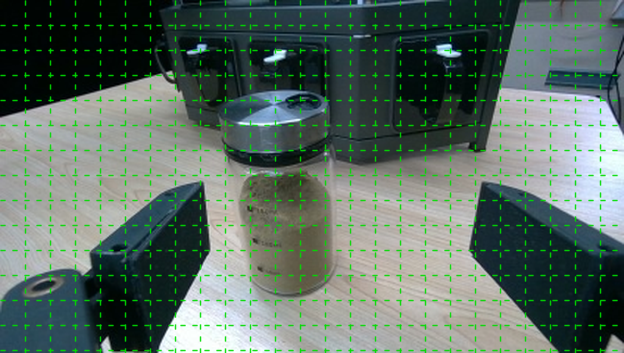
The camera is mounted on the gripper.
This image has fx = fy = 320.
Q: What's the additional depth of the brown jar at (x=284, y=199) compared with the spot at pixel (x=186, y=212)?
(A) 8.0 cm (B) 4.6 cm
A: (A)
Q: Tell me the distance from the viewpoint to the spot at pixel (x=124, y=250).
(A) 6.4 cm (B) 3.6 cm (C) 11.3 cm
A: (A)
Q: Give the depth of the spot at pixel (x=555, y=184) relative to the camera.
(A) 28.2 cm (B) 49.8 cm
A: (A)
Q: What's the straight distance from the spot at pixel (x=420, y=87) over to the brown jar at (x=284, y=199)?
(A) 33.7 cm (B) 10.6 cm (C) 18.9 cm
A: (C)
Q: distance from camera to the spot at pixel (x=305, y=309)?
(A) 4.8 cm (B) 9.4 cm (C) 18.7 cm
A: (C)
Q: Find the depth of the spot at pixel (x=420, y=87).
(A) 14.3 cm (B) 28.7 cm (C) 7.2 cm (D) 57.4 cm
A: (B)
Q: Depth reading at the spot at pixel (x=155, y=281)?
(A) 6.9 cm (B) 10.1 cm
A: (A)
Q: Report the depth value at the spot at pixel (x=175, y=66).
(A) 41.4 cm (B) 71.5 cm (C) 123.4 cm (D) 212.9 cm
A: (A)
